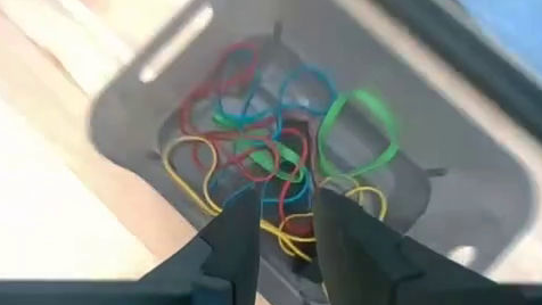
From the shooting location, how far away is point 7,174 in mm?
252

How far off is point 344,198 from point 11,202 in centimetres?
25.8

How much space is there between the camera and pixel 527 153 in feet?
0.881

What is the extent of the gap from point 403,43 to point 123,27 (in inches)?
7.99

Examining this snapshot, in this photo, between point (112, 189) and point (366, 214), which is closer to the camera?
point (366, 214)

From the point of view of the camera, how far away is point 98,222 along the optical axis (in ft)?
0.829

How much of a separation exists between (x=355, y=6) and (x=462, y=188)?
14.4 cm

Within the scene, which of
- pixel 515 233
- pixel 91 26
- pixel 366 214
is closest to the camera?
pixel 366 214

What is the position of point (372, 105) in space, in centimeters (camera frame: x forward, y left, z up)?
(25.9, -6.9, 3.2)

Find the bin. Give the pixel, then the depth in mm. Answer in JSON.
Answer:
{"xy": [473, 189], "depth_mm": 224}

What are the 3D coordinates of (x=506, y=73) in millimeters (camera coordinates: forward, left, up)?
(264, -161, 54)

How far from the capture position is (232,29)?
249mm

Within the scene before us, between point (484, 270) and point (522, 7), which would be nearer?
point (484, 270)

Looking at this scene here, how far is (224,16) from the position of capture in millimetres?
220

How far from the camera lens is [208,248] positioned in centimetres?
6.7

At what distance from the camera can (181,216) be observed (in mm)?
255

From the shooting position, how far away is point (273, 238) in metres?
0.255

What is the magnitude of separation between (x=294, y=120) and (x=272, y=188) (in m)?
0.048
